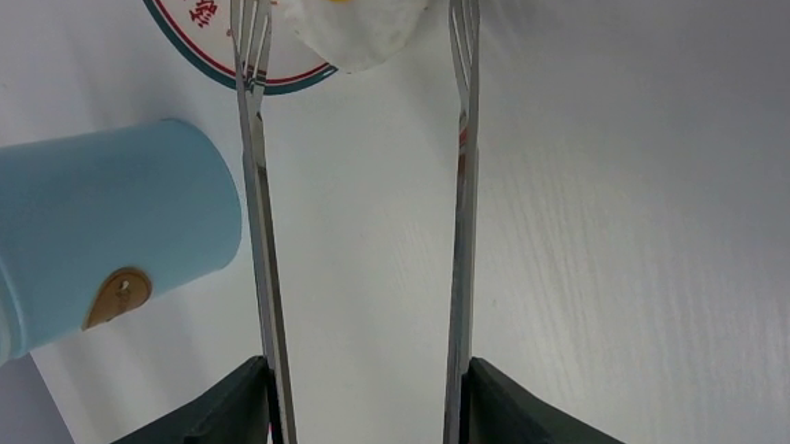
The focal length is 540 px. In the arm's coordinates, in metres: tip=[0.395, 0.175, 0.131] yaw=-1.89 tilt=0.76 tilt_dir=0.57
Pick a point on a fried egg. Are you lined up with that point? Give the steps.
Fried egg: pixel (357, 11)
Spot straight below the gripper: (529, 253)
Error right in the picture ~ -0.066 m
Error up in the picture ~ 0.096 m
Picture right, in the arm's axes = (cos(yaw), sin(yaw)) = (cos(-1.89), sin(-1.89)) = (-0.314, -0.949)
Picture up, in the arm's axes = (-sin(yaw), cos(yaw)) = (0.949, -0.314)
Move = error right * picture right + error up * picture up = -0.066 * (-0.314, -0.949) + 0.096 * (0.949, -0.314) = (0.112, 0.032) m
Goal = tip + move = (0.395, 0.175) + (0.112, 0.032) = (0.507, 0.207) m
Length of the move = sqrt(0.112**2 + 0.032**2) = 0.116 m
Lined up (within 0.02 m)? 0.116 >= 0.02, so no
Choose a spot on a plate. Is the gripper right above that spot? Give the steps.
Plate: pixel (189, 7)
Spot straight below the gripper: (529, 253)
Error right in the picture ~ -0.186 m
Error up in the picture ~ 0.105 m
Picture right, in the arm's axes = (cos(yaw), sin(yaw)) = (cos(-1.89), sin(-1.89)) = (-0.314, -0.949)
Picture up, in the arm's axes = (-sin(yaw), cos(yaw)) = (0.949, -0.314)
Move = error right * picture right + error up * picture up = -0.186 * (-0.314, -0.949) + 0.105 * (0.949, -0.314) = (0.158, 0.144) m
Goal = tip + move = (0.395, 0.175) + (0.158, 0.144) = (0.553, 0.319) m
Length of the move = sqrt(0.158**2 + 0.144**2) = 0.214 m
Lined up (within 0.02 m)? 0.214 >= 0.02, so no
